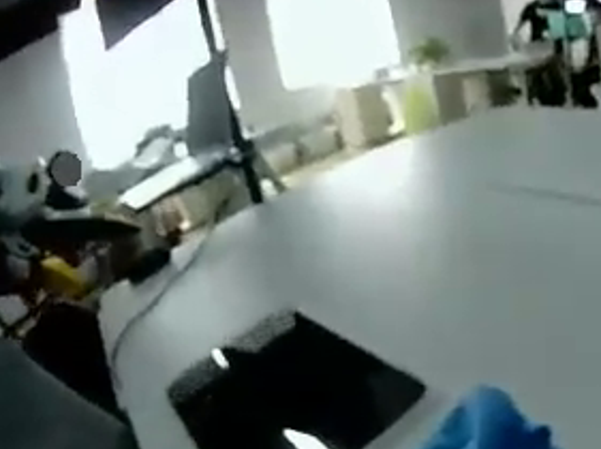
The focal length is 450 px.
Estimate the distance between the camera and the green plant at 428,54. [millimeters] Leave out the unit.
4307

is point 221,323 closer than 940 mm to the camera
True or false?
True

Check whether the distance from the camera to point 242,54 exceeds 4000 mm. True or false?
True

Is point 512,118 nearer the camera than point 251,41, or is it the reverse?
point 512,118

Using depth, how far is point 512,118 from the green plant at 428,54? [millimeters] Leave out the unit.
3627

